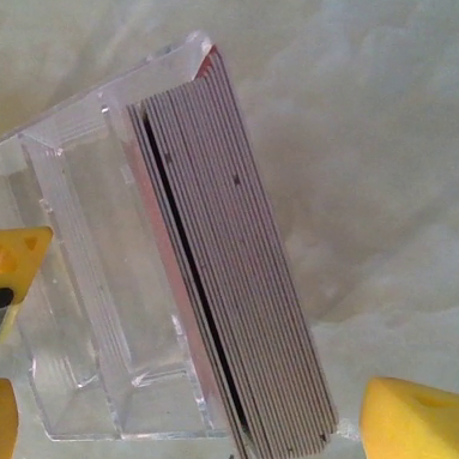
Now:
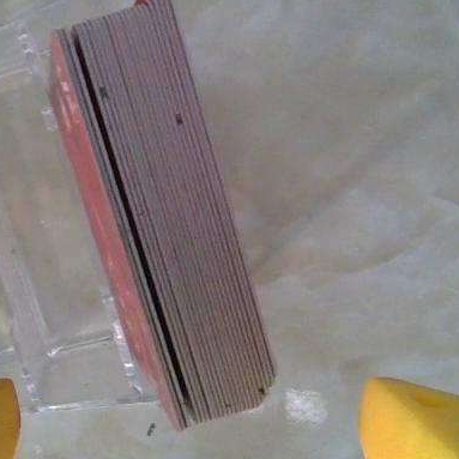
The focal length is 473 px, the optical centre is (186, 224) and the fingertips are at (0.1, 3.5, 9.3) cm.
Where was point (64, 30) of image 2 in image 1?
[133, 105]
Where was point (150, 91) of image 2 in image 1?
[210, 156]
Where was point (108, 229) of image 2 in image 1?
[175, 278]
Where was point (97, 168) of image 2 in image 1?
[164, 225]
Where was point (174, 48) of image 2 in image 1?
[231, 116]
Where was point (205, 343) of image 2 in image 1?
[265, 388]
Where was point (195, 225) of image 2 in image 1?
[254, 276]
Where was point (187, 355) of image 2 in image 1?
[249, 398]
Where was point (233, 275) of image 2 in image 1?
[291, 322]
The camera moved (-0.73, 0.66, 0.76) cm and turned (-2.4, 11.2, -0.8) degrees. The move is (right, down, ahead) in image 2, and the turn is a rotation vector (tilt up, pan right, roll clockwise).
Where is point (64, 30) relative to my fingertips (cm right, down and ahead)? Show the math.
Same point in image 1: (133, 105)
Lens distortion: small
With the camera's turn undone = (133, 105) rotated by (2.4, -11.2, 0.8) degrees = (37, 77)
Parallax in y = 77 - 30 = 47 px
Pixels from centre = 77 - 224 = -147 px
Depth = (focal length × move down - pixels from centre × move ahead) / parallax = (473 × 0.66 - (-147) × 0.76) / 47 = (312.18 - (-111.72)) / 47 = 423.9 / 47 = 9.0 cm
Right of the camera = (x - centre x) × depth / focal length = (64 - 186) × 9.0 / 473 = -2.3 cm
Down from the camera = (y - centre y) × depth / focal length = (30 - 224) × 9.0 / 473 = -3.7 cm
Offset = (right, down, depth) - fingertips = (-2.3, -3.7, 9.0) - (0.1, 3.5, 9.3) = (-2.4, -7.2, -0.3) cm
Is that point where the fingertips would close? no
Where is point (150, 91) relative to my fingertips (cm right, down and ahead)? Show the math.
Same point in image 1: (210, 156)
Lens distortion: small
With the camera's turn undone = (210, 156) rotated by (2.4, -11.2, 0.8) degrees = (118, 135)
Parallax in y = 135 - 91 = 44 px
Pixels from centre = 135 - 224 = -89 px
Depth = (focal length × move down - pixels from centre × move ahead) / parallax = (473 × 0.66 - (-89) × 0.76) / 44 = (312.18 - (-67.64)) / 44 = 379.82 / 44 = 8.6 cm
Right of the camera = (x - centre x) × depth / focal length = (150 - 186) × 8.6 / 473 = -0.7 cm
Down from the camera = (y - centre y) × depth / focal length = (91 - 224) × 8.6 / 473 = -2.4 cm
Offset = (right, down, depth) - fingertips = (-0.7, -2.4, 8.6) - (0.1, 3.5, 9.3) = (-0.8, -5.9, -0.7) cm
Is that point where the fingertips would close? no
